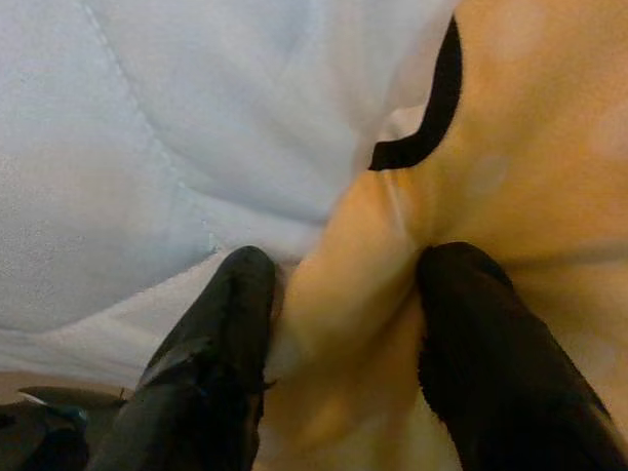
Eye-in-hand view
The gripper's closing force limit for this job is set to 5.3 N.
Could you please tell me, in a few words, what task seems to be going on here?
Gripping or handling fabric
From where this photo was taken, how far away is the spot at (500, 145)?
7.7 cm
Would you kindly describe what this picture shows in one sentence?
Two dark gripper fingers are at a yellow piece of fabric with a black trimmed edge, which lies on a white, stitched cloth surface.
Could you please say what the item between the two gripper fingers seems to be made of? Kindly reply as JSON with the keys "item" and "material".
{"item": "yellow item with a black edge", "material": "fabric"}
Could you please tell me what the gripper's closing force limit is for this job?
5.3 N
